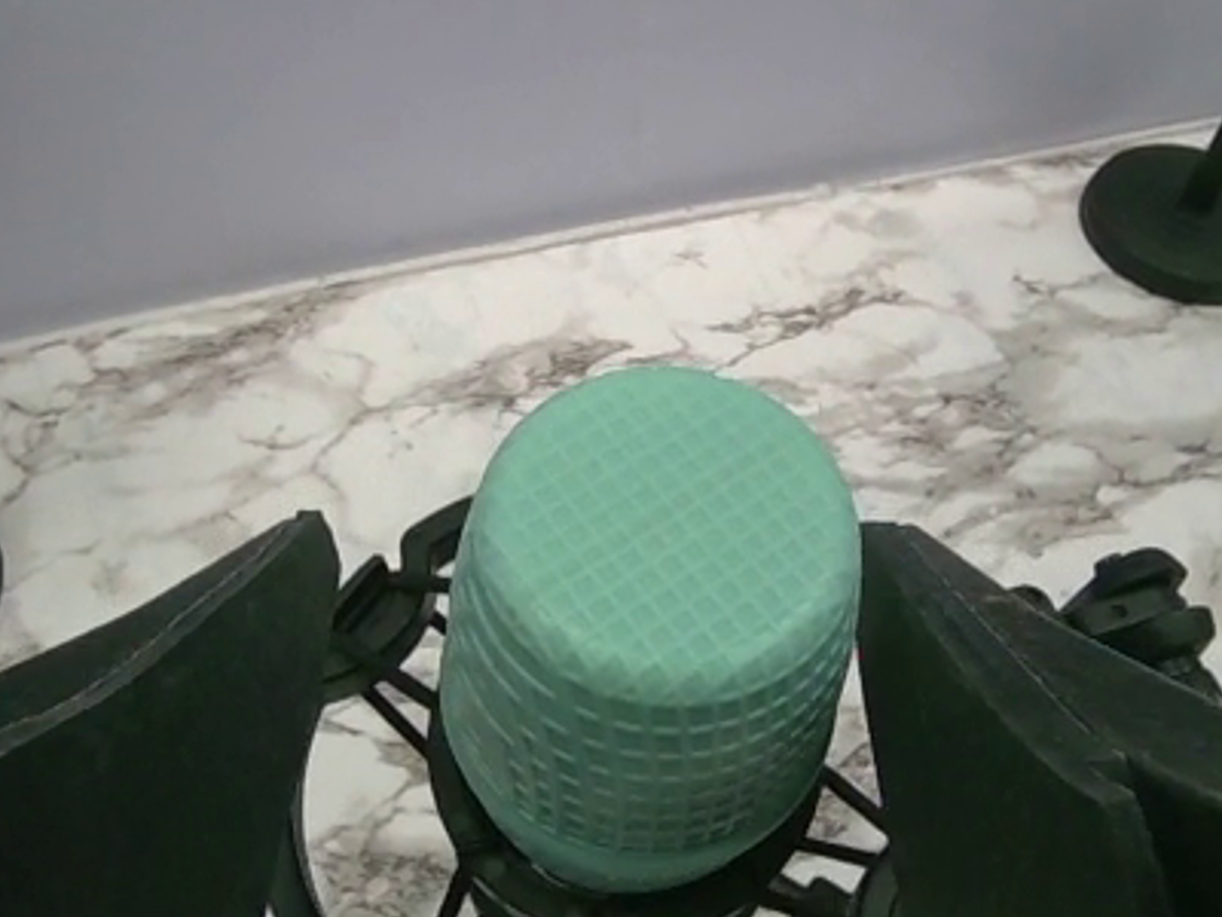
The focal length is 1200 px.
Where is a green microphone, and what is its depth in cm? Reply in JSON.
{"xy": [655, 591], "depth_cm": 10.5}
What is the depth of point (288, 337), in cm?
57.7
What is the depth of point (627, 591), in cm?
10.5
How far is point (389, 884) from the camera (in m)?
0.43
